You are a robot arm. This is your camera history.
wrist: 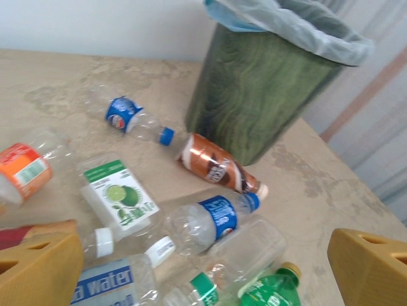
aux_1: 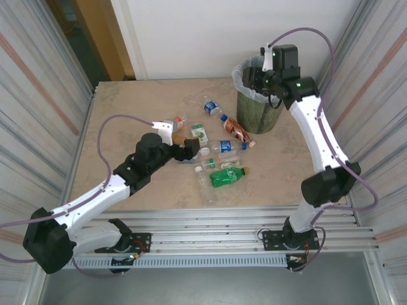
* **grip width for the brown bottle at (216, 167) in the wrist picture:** 4.9 cm
